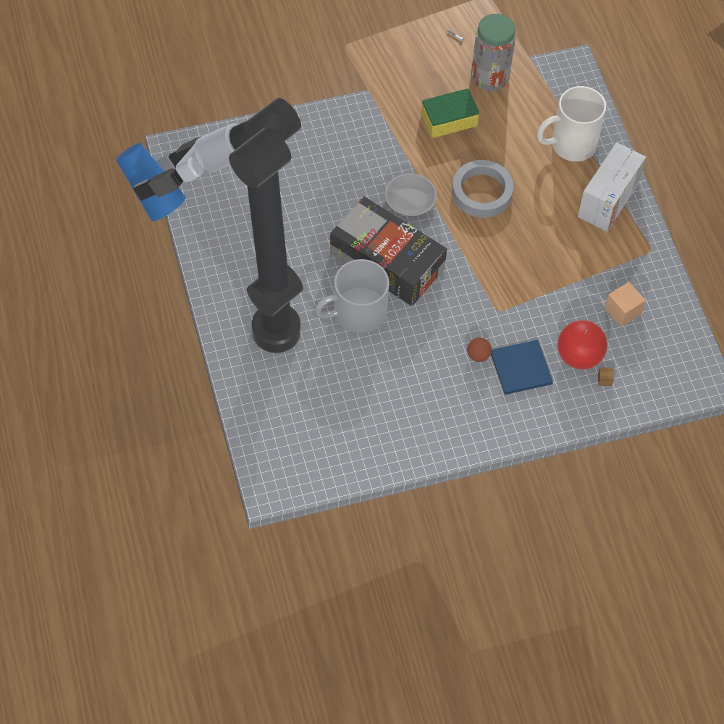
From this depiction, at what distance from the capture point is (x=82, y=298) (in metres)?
3.79

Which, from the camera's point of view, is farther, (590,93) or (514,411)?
(590,93)

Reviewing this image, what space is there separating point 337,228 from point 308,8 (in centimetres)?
138.3

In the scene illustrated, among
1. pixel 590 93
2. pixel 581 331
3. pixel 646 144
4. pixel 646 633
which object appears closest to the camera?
pixel 581 331

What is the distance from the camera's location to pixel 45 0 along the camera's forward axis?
418.7 cm

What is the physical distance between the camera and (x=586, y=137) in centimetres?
305.5

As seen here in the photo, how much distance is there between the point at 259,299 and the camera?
2794mm

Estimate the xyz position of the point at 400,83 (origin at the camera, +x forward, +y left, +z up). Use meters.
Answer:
(3.188, -0.068, 0.497)

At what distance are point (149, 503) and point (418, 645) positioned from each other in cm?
60.8

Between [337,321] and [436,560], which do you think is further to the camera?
[436,560]

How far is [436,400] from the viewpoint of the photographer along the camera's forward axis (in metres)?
2.88

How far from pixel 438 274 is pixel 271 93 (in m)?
1.23

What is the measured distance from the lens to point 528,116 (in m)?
3.16

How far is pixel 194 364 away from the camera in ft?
12.20

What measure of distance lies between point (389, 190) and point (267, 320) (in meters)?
0.36

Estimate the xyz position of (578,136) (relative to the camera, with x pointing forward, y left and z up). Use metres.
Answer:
(3.051, -0.370, 0.385)

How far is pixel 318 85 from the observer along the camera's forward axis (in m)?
4.08
